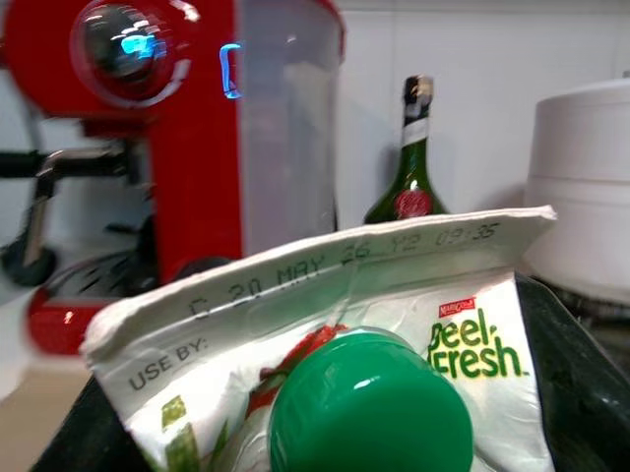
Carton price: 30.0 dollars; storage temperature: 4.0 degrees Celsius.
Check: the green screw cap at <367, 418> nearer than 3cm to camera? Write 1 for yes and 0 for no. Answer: 0
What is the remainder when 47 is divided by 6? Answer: 5
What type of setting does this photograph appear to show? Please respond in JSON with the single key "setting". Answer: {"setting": "kitchen"}
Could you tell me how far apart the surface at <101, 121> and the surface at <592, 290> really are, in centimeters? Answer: 40cm
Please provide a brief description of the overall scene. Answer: A white carton with a green cap and a printed top edge is in the foreground. Behind it are a red coffee machine on the left, a green glass bottle, and a white rounded container on the right. A pale wall forms the background.
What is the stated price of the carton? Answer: 30.0 dollars
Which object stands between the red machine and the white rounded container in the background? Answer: A green glass bottle
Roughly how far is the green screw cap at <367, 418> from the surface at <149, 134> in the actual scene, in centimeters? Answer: 28cm
